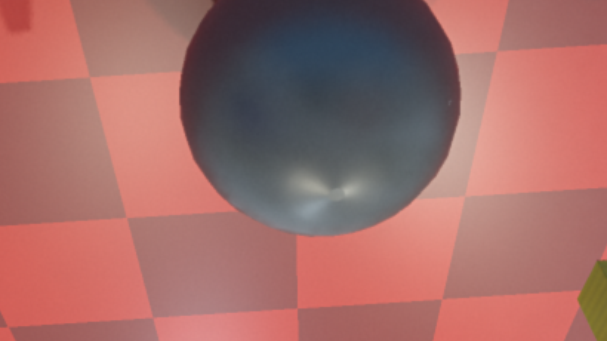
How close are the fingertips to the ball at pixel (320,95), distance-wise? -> 36 millimeters
